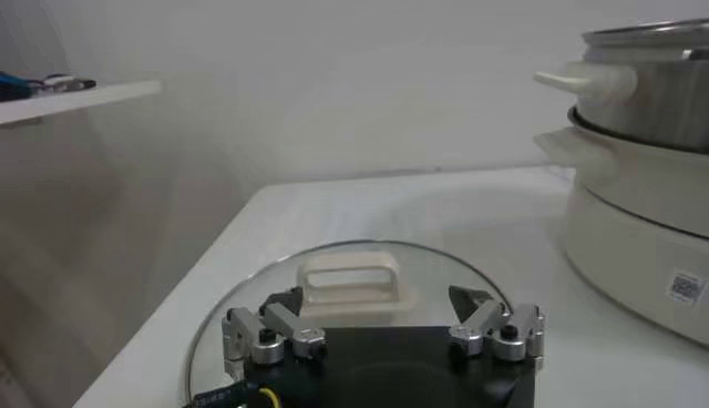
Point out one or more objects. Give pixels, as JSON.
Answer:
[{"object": "cream handle", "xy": [351, 277]}]

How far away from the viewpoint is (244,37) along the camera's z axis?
60.5 cm

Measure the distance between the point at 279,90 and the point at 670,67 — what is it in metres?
0.540

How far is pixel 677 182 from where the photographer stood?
24.4cm

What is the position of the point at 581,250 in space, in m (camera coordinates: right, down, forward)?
(0.212, 0.040, 0.343)

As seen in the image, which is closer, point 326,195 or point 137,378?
point 137,378

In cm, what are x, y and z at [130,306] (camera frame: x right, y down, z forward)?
(-54.6, 23.7, 86.5)

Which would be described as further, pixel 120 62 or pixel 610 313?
pixel 120 62

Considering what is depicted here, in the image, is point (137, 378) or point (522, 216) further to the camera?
point (522, 216)

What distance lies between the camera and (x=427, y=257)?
411mm

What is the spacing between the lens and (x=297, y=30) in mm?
596

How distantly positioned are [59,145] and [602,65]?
88.4 centimetres

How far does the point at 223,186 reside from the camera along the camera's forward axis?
71.8cm

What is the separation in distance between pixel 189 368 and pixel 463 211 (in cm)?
38.4

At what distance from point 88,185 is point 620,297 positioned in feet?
2.938

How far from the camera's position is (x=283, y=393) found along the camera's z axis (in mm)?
130

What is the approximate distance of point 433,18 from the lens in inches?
22.57

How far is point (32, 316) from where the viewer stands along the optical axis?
2.953ft
